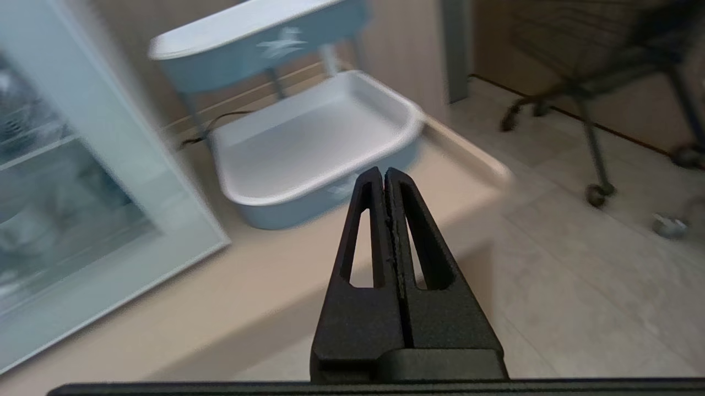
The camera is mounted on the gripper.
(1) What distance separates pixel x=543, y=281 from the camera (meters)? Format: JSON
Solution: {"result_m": 1.414}
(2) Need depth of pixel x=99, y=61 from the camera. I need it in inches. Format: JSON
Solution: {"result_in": 14.0}
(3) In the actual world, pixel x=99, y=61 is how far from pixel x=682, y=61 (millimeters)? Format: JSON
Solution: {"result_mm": 1884}
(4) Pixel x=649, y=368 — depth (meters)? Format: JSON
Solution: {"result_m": 1.138}
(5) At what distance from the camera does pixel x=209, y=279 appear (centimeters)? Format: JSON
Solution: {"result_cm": 50.4}
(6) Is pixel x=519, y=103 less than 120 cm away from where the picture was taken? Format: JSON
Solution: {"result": false}
